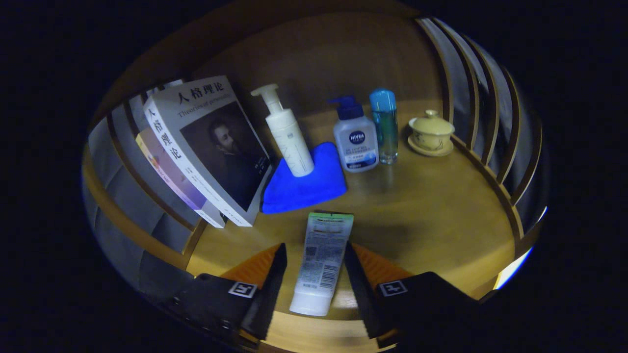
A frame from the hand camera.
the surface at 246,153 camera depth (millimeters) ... 255
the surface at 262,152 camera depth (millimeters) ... 308
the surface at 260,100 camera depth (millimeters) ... 274
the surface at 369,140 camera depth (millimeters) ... 218
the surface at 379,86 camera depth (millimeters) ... 232
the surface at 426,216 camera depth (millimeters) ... 164
